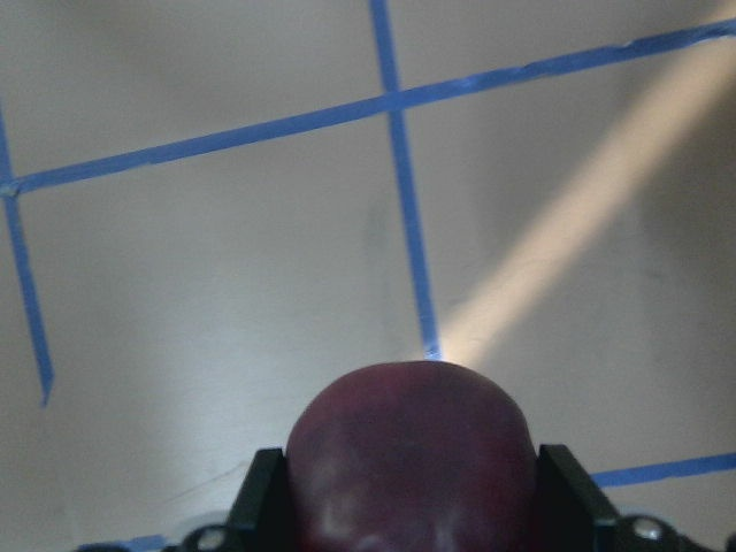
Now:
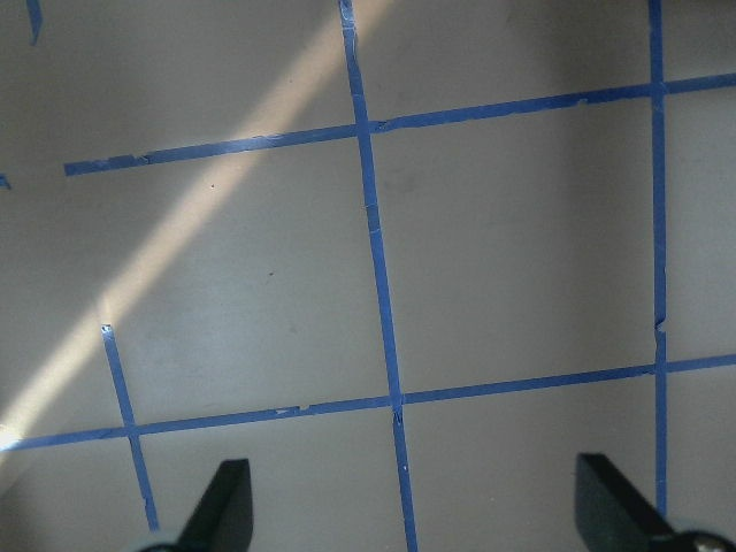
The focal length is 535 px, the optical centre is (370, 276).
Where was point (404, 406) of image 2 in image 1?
out of view
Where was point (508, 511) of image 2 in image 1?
out of view
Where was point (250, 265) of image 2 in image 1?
out of view
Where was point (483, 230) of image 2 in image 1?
out of view
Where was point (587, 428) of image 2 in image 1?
out of view
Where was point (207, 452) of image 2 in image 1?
out of view
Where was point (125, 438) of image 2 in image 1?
out of view
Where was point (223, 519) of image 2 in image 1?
on the gripper
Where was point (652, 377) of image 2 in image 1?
out of view
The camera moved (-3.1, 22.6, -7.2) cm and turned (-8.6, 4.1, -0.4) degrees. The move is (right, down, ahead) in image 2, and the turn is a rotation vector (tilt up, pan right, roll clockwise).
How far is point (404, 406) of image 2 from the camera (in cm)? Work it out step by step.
Same point in image 1: out of view, so can't triangulate
Depth ≈ 48.8 cm
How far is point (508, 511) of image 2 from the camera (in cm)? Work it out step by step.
Same point in image 1: out of view, so can't triangulate
Depth ≈ 51.2 cm
